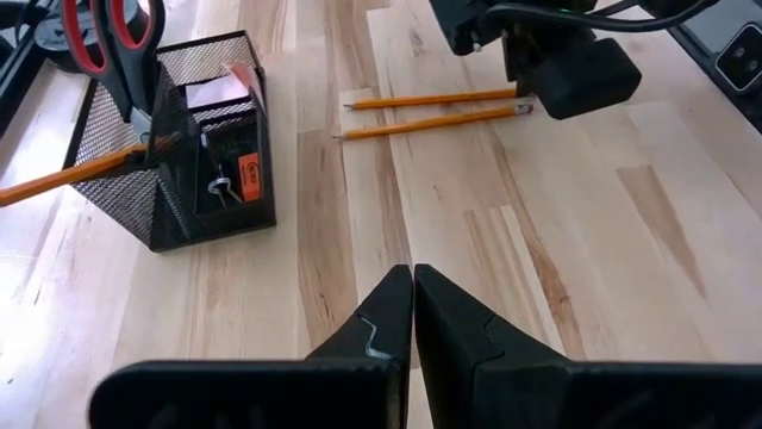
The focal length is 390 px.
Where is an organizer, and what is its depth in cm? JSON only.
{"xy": [151, 196], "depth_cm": 27.1}
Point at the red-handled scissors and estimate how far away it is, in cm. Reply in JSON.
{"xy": [125, 73], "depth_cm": 27.3}
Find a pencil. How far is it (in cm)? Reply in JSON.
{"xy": [504, 112], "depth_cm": 36.5}
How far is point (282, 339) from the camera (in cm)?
27.4
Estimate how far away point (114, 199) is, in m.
0.261
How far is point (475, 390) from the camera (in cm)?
5.9
